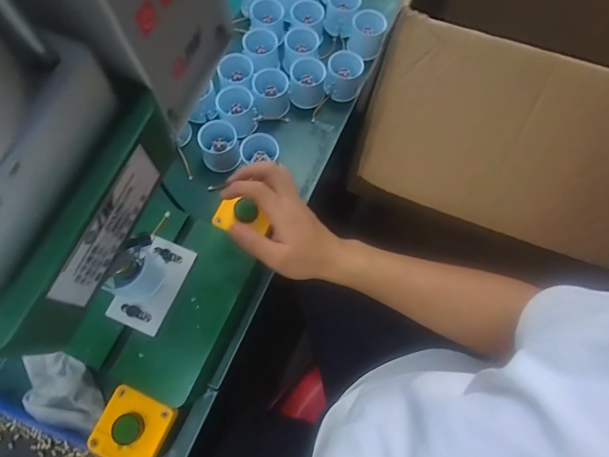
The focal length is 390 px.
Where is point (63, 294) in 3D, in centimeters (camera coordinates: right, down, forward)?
(-10.3, 2.8, 16.5)

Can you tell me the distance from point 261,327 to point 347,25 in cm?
58.3

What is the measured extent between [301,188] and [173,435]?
0.349m

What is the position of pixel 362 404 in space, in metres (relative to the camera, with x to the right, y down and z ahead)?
(0.070, 0.212, 0.472)

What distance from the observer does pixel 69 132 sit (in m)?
0.156

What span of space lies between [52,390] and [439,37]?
1.897 feet

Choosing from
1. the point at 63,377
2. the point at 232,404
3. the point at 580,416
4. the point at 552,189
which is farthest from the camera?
the point at 232,404

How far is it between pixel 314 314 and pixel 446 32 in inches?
21.47

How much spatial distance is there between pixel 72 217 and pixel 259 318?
2.196ft

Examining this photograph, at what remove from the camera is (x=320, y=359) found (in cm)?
79.2

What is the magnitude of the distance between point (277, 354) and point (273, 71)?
54.0cm

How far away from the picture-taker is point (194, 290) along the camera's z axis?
1.427 ft

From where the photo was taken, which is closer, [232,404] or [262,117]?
[262,117]

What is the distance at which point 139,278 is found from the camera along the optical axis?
35.0 cm

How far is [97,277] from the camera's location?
0.188 metres

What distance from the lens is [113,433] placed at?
38.6 centimetres

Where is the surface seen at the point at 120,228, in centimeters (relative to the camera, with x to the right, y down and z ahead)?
(-9.1, 0.0, 19.3)

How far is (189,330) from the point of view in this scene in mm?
422

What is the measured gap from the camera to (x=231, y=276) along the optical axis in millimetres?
443

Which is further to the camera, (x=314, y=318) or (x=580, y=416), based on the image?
(x=314, y=318)

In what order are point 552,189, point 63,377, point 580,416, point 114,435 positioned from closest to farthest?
point 580,416, point 114,435, point 63,377, point 552,189

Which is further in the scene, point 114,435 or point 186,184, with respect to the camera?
point 186,184

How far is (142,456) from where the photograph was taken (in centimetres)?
39.0
